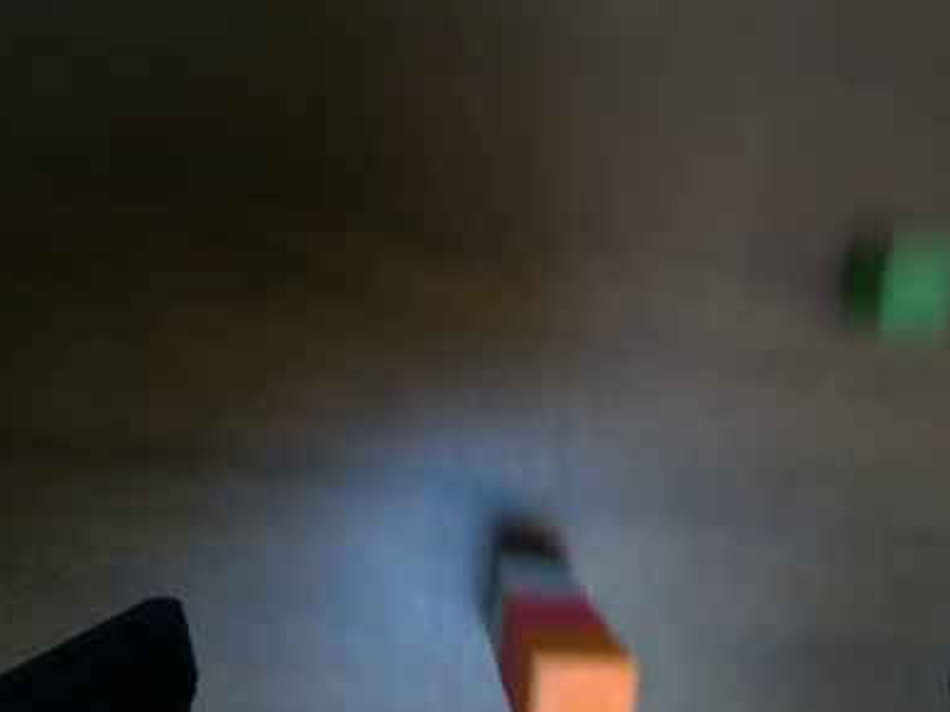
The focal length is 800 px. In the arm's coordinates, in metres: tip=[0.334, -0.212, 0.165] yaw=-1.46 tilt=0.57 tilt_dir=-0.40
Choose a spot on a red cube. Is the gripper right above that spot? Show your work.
Red cube: at (552, 625)
Going straight down, the gripper lands at: (440, 478)
Gap right in the picture ~ 0.028 m
Gap up in the picture ~ -0.037 m
Picture right, in the arm's axes = (cos(yaw), sin(yaw)) = (cos(-1.46), sin(-1.46)) = (0.111, -0.994)
Picture up, in the arm's axes = (-sin(yaw), cos(yaw)) = (0.994, 0.111)
Move = gap right * picture right + gap up * picture up = 0.028 * (0.111, -0.994) + (-0.037) * (0.994, 0.111) = (-0.034, -0.032) m
New position = tip + move = (0.334, -0.212) + (-0.034, -0.032) = (0.300, -0.244) m
Distance to move = sqrt((-0.034)**2 + (-0.032)**2) = 0.047 m
Lined up (within 0.02 m)? 0.047 >= 0.02, so no
